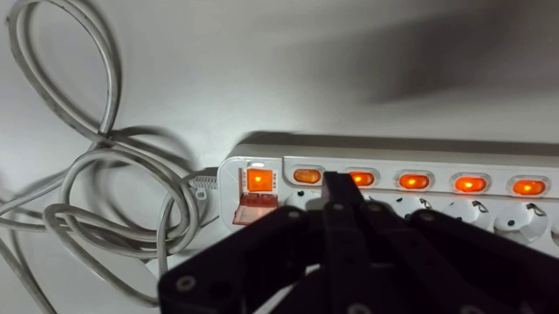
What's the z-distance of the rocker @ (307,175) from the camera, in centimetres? 26.1
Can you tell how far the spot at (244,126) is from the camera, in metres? 0.292
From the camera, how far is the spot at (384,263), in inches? 4.1
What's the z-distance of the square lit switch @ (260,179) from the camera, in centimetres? 26.8
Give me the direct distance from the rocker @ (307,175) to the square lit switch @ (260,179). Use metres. 0.040
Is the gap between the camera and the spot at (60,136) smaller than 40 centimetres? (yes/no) Yes
